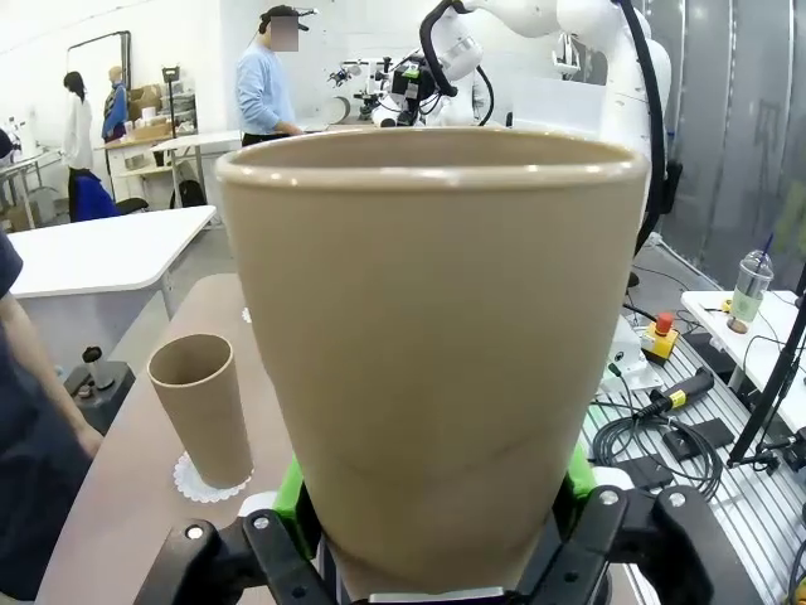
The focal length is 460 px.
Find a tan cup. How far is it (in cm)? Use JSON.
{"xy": [435, 274], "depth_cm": 5.9}
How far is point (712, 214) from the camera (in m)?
3.051
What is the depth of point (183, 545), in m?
0.086
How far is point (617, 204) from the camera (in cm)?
6.1
